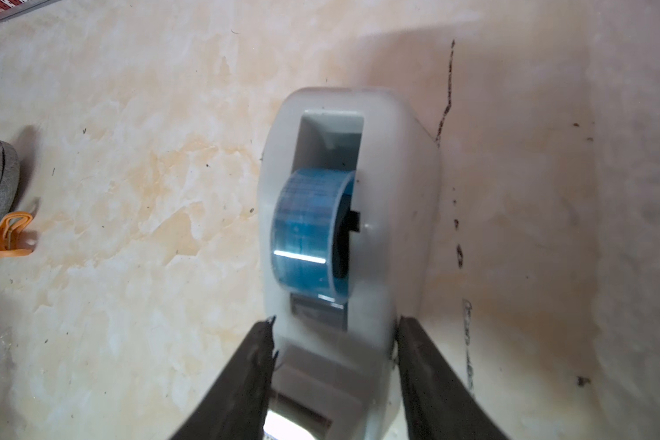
**Question:** What's the left-right separation from the fingertips to the blue tape roll at (311, 234) in m? Answer in JSON. Use signs: + is right.
**Answer:** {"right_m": -0.006}

**Question:** Which way is the dispenser at (400, 201), left or right of the gripper jaws? Answer in JSON.
**Answer:** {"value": "right"}

